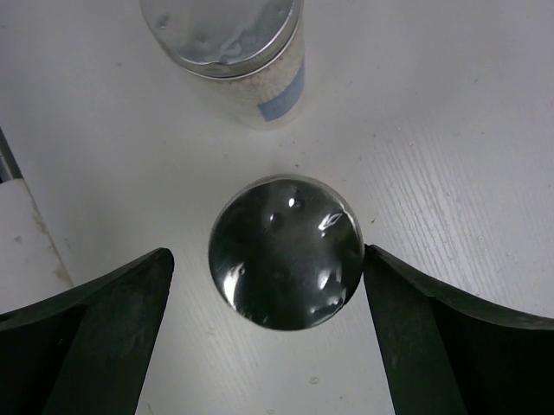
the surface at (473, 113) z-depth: 25 cm.
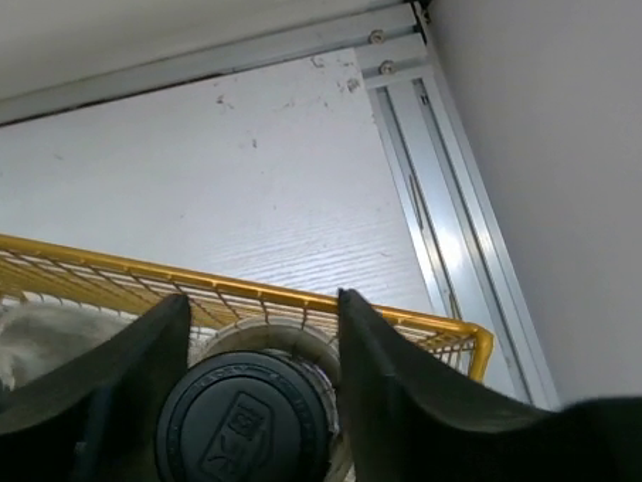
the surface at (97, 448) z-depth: 8 cm.
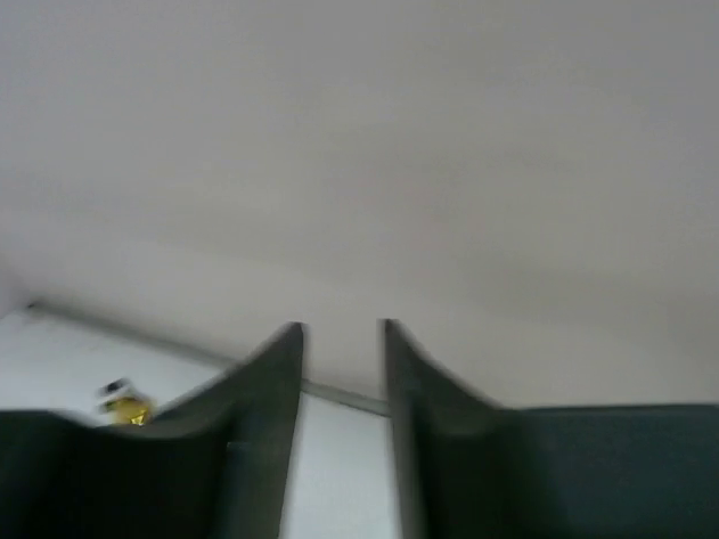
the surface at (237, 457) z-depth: 7 cm.
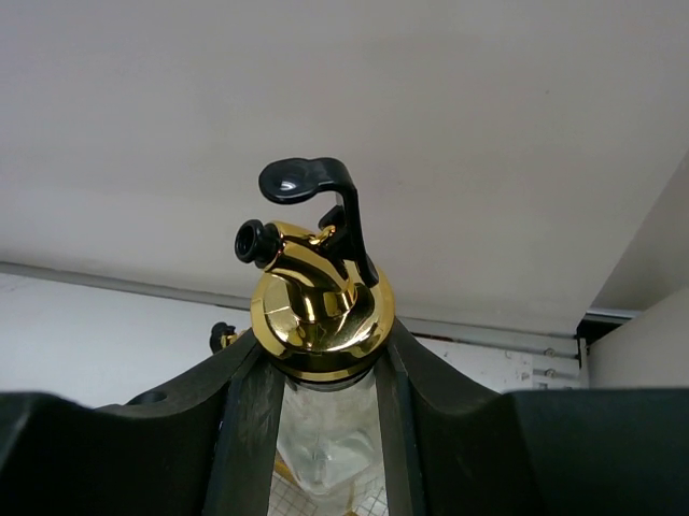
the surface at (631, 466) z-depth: 3 cm.
